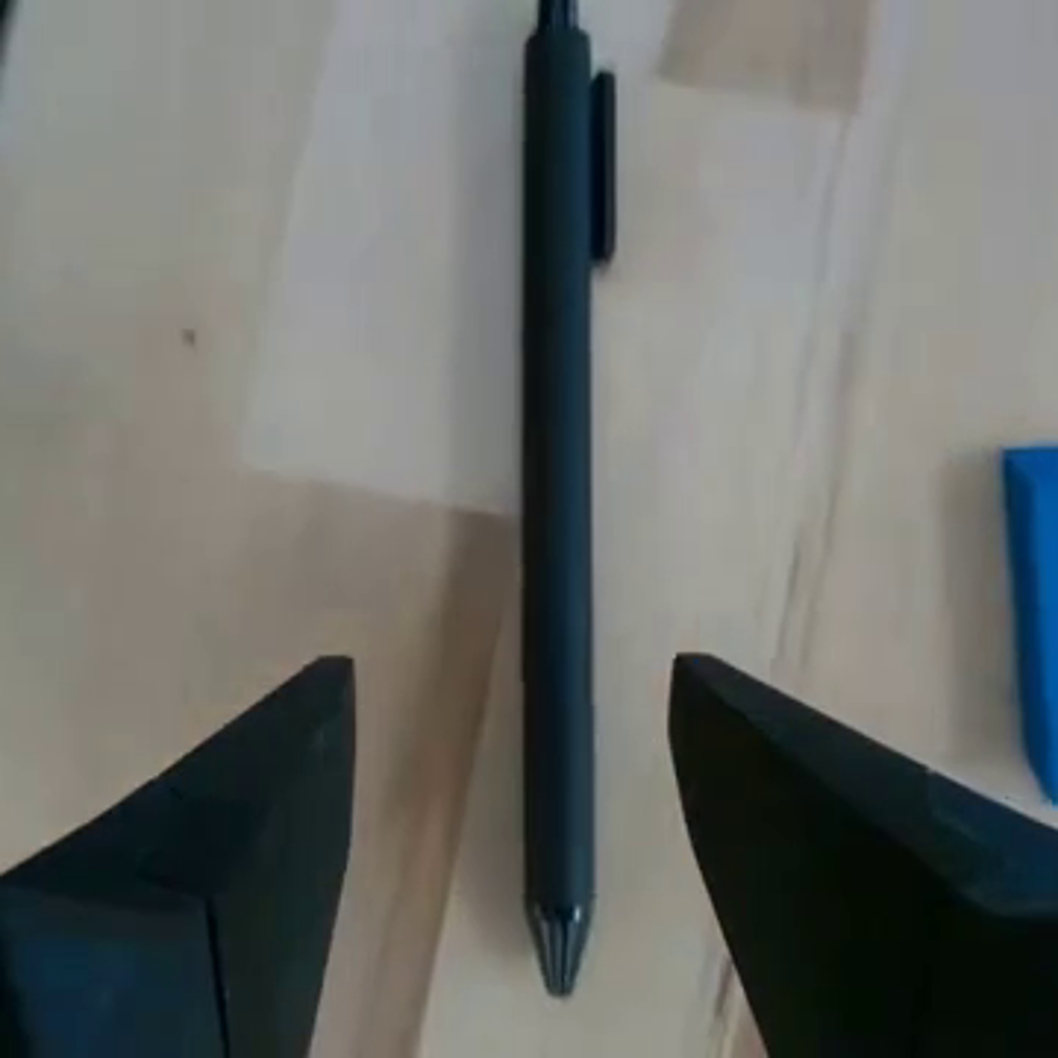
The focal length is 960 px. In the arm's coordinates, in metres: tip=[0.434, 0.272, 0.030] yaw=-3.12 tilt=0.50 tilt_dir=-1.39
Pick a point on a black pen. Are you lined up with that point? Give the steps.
Black pen: pixel (562, 501)
Where the gripper would land: (527, 687)
Error right in the image ≈ 0.006 m
Error up in the image ≈ 0.026 m
Image right, in the arm's axes = (cos(yaw), sin(yaw)) = (cos(-3.12), sin(-3.12)) = (-1.000, -0.022)
Image up, in the arm's axes = (-sin(yaw), cos(yaw)) = (0.022, -1.000)
Move = error right × image right + error up × image up = 0.006 × (-1.000, -0.022) + 0.026 × (0.022, -1.000) = (-0.005, -0.026) m
New position = tip + move = (0.434, 0.272) + (-0.005, -0.026) = (0.429, 0.246) m
Distance to move = √((-0.005)² + (-0.026)²) = 0.026 m
Lined up (within 0.02 m)? 0.026 ≥ 0.02, so no
